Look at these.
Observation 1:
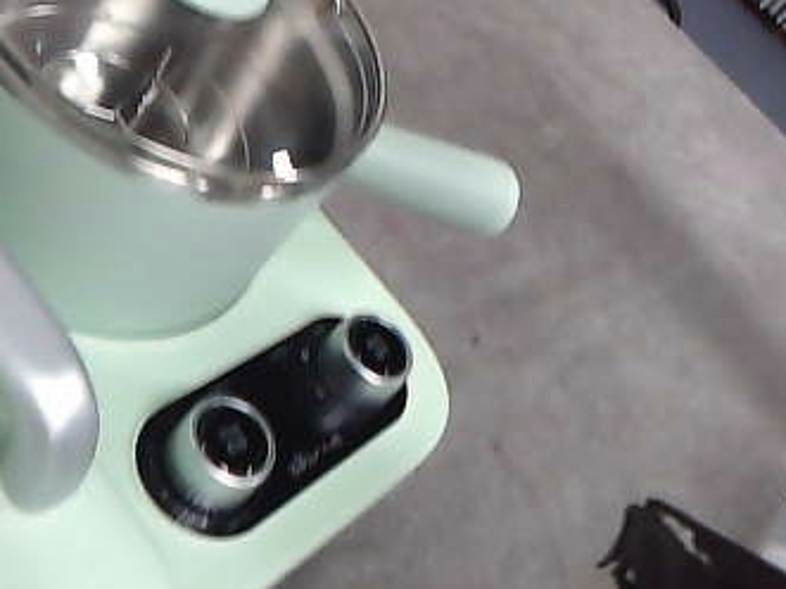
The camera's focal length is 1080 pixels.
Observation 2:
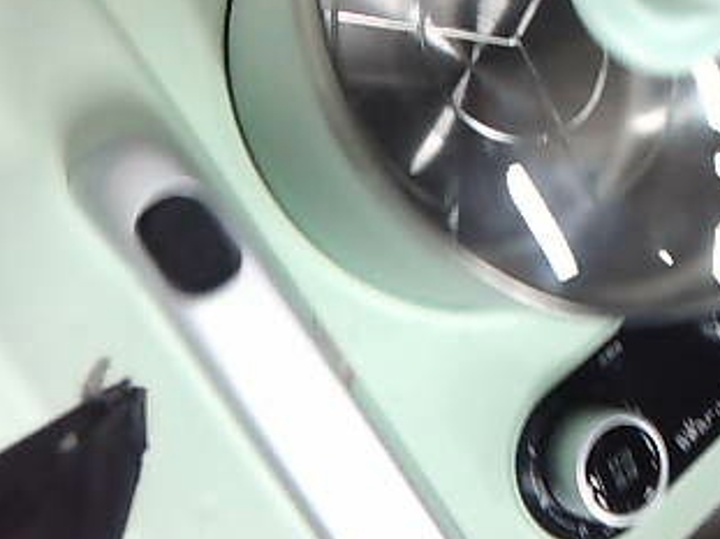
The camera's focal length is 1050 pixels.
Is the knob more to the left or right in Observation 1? Left.
